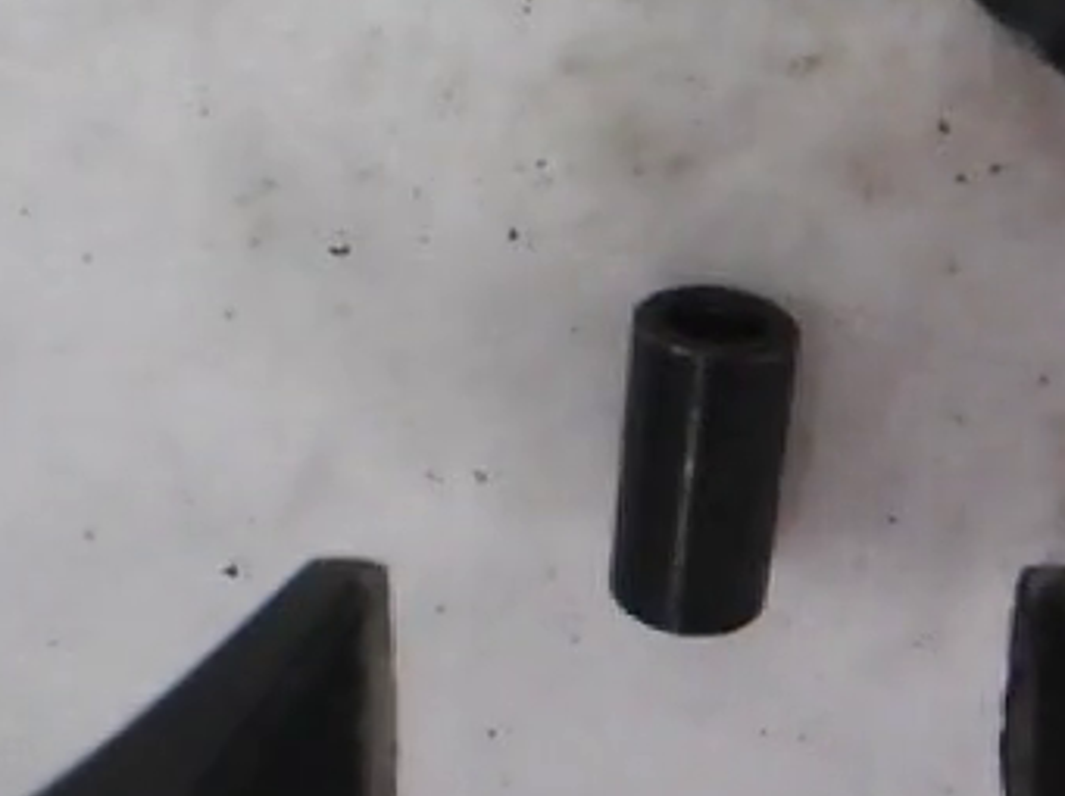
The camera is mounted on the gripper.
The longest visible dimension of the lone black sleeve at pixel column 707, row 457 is 3.8 cm.
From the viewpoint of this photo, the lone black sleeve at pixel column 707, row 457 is 15.8 cm away.
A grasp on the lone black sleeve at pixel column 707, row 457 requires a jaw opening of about 1.7 cm.
